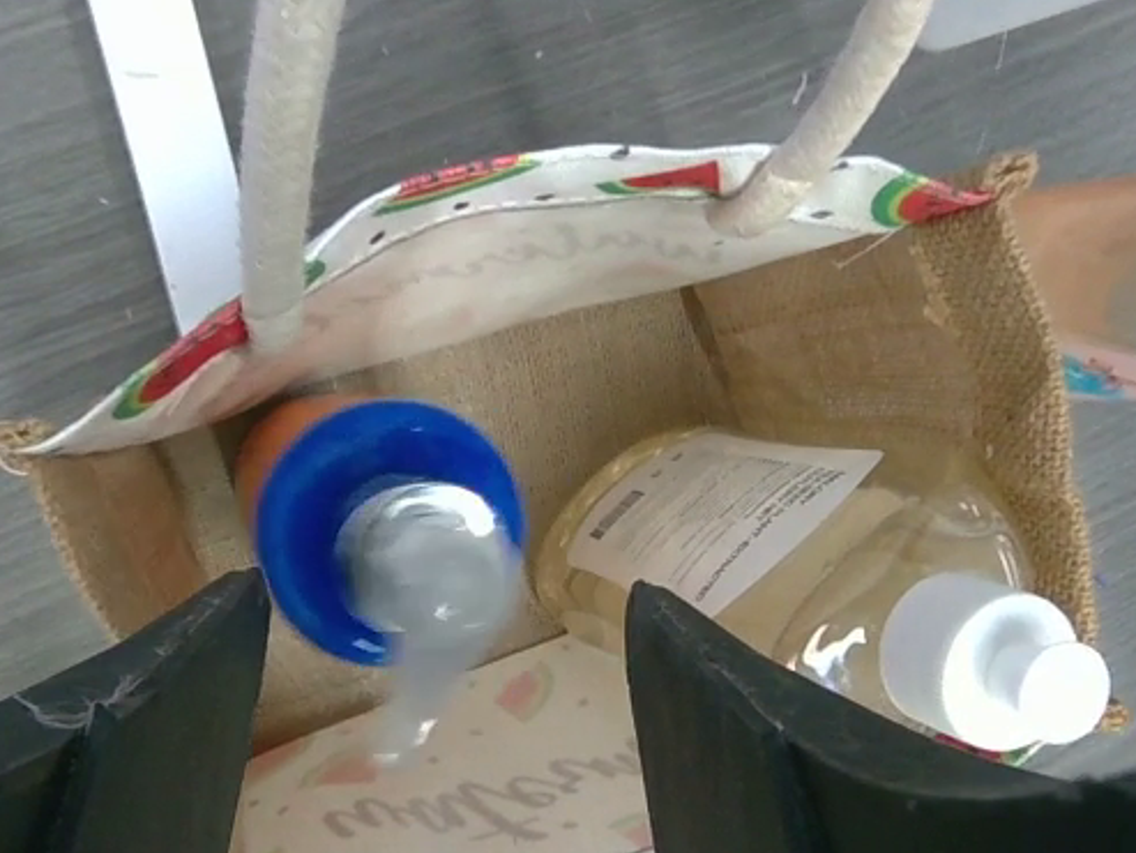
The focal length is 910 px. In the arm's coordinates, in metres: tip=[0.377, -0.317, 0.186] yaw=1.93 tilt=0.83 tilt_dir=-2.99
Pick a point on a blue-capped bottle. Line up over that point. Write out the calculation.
Blue-capped bottle: pixel (388, 519)
Going straight down, the gripper lands at: (423, 575)
Offset right in the picture ≈ -0.006 m
Offset up in the picture ≈ 0.010 m
Picture right, in the arm's axes = (cos(yaw), sin(yaw)) = (cos(1.93), sin(1.93)) = (-0.352, 0.936)
Picture up, in the arm's axes = (-sin(yaw), cos(yaw)) = (-0.936, -0.352)
Move = offset right × picture right + offset up × picture up = -0.006 × (-0.352, 0.936) + 0.010 × (-0.936, -0.352) = (-0.007, -0.009) m
New position = tip + move = (0.377, -0.317) + (-0.007, -0.009) = (0.370, -0.326) m
Distance to move = √((-0.007)² + (-0.009)²) = 0.011 m
Lined up to begin with (within 0.02 m)? 0.011 < 0.02, so yes
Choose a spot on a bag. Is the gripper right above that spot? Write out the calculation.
Bag: pixel (872, 370)
Going straight down, the gripper lands at: (423, 575)
Offset right in the picture ≈ 0.135 m
Offset up in the picture ≈ 0.044 m
Picture right, in the arm's axes = (cos(yaw), sin(yaw)) = (cos(1.93), sin(1.93)) = (-0.352, 0.936)
Picture up, in the arm's axes = (-sin(yaw), cos(yaw)) = (-0.936, -0.352)
Move = offset right × picture right + offset up × picture up = 0.135 × (-0.352, 0.936) + 0.044 × (-0.936, -0.352) = (-0.089, 0.111) m
New position = tip + move = (0.377, -0.317) + (-0.089, 0.111) = (0.288, -0.206) m
Distance to move = √((-0.089)² + 0.111²) = 0.142 m
Lined up (within 0.02 m)? 0.142 ≥ 0.02, so no
